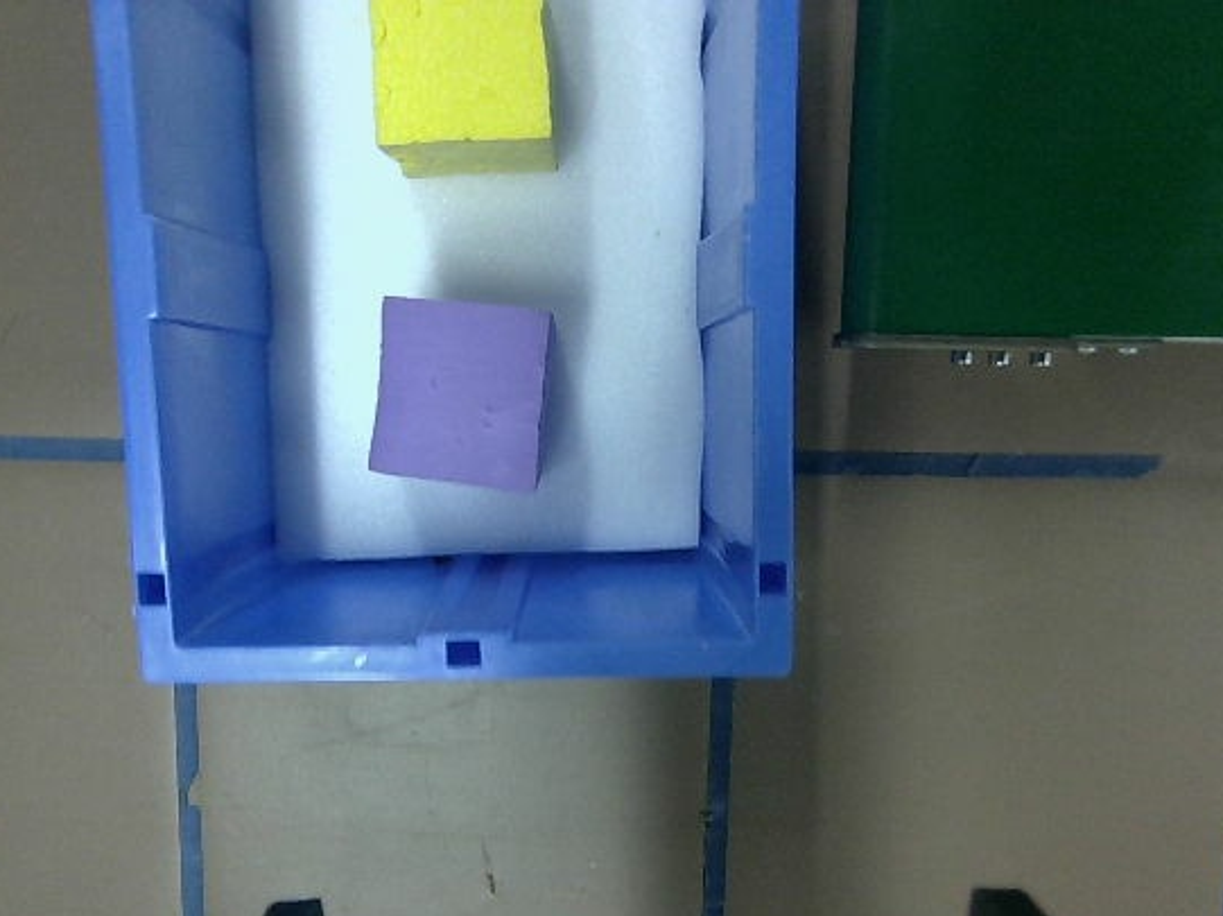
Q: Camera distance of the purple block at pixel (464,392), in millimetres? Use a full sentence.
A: The depth at the purple block at pixel (464,392) is 355 millimeters.
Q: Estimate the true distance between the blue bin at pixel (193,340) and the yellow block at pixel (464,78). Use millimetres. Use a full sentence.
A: Measured in 3D, the distance from the blue bin at pixel (193,340) to the yellow block at pixel (464,78) is 122 millimeters.
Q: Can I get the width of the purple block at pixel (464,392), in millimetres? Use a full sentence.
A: In reality, the purple block at pixel (464,392) is 58 millimeters wide.
